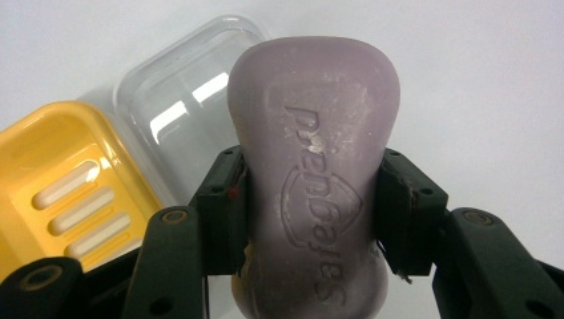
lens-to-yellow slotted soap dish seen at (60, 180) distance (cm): 16.4
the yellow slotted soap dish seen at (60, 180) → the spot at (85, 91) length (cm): 5.5
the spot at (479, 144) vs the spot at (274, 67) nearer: spot at (274, 67)
